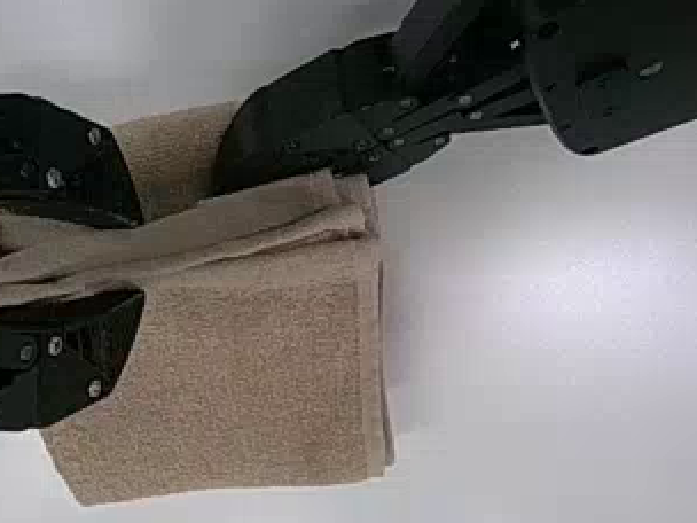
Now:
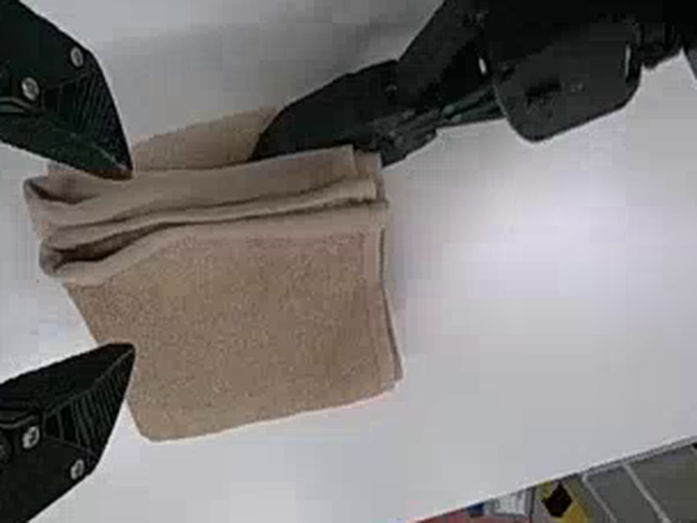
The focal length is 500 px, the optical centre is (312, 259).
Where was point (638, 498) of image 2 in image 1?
out of view
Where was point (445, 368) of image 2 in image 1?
[456, 438]
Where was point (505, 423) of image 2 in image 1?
[527, 510]
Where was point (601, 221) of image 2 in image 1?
[663, 274]
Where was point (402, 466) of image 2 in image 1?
out of view
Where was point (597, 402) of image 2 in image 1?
[645, 496]
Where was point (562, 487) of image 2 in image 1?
out of view
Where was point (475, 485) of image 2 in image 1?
out of view
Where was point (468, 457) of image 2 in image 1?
out of view
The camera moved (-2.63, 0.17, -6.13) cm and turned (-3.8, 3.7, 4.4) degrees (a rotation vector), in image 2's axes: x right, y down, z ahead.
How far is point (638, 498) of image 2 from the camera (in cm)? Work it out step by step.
Match in image 1: out of view, so can't triangulate
Depth: about 191.2 cm
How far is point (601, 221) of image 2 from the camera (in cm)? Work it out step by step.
Match in image 1: (663, 274)
Lens distortion: small
With the camera's turn undone = (663, 274) rotated by (3.8, -3.7, -4.4) degrees = (616, 216)
Shift in x = 616 - 601 = 15 px
Pixels from centre = 616 - 312 = 304 px
Depth = (focal length * move right - pixels from centre * move ahead) / shift = (500 * (-2.63) - 304 * (-6.13)) / 15 = (-1315 - (-1863.52)) / 15 = 548.52 / 15 = 36.6 cm
